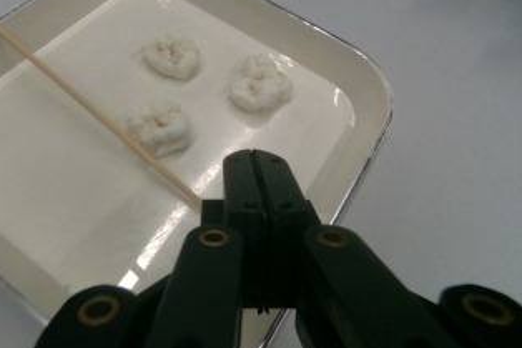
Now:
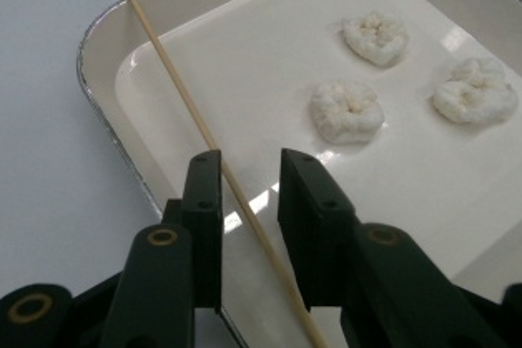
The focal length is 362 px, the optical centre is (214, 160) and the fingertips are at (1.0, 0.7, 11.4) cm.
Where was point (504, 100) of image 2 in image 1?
[279, 85]
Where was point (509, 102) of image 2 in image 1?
[283, 85]
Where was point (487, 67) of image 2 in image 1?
[261, 61]
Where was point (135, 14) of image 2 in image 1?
out of view
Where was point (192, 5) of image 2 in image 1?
out of view
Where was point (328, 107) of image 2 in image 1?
[139, 128]
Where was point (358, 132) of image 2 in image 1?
[172, 142]
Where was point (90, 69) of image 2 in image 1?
out of view
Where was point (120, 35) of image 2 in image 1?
out of view
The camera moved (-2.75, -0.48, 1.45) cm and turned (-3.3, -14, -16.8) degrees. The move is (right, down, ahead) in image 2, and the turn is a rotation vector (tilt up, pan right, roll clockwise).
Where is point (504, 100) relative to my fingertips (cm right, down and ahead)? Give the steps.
Match in image 1: (279, 85)
Lens distortion: small
Without the rotation = (279, 85) rotated by (3.3, 14, 16.8) degrees = (402, 94)
Shift in x = 402 − 504 = -102 px
Pixels from centre = 402 − 214 = 188 px
Depth = (focal length × move right − pixels from centre × move ahead) / shift = (362 × (-2.75) − 188 × 1.45) / (-102) = (-995.5 − 272.6) / (-102) = -1268.1 / (-102) = 12.4 cm
Right of the camera = (x − centre x) × depth / focal length = (504 − 214) × 12.4 / 362 = 9.9 cm
Down from the camera = (y − centre y) × depth / focal length = (100 − 160) × 12.4 / 362 = -2.1 cm
From the fingertips = (right, down, depth) − fingertips = (9.9, -2.1, 12.4) − (1.0, 0.7, 11.4) = (8.9, -2.8, 1.0) cm
Between the fingers? no
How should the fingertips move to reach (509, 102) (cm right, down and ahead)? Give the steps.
Match in image 1: (283, 85)
Lens distortion: small
Without the rotation = (283, 85) rotated by (3.3, 14, 16.8) degrees = (406, 95)
Shift in x = 406 − 509 = -103 px
Pixels from centre = 406 − 214 = 192 px
Depth = (focal length × move right − pixels from centre × move ahead) / shift = (362 × (-2.75) − 192 × 1.45) / (-103) = (-995.5 − 278.4) / (-103) = -1273.9 / (-103) = 12.4 cm
Right of the camera = (x − centre x) × depth / focal length = (509 − 214) × 12.4 / 362 = 10.1 cm
Down from the camera = (y − centre y) × depth / focal length = (102 − 160) × 12.4 / 362 = -2.0 cm
From the fingertips = (right, down, depth) − fingertips = (10.1, -2.0, 12.4) − (1.0, 0.7, 11.4) = (9.1, -2.7, 1.0) cm
Between the fingers? no
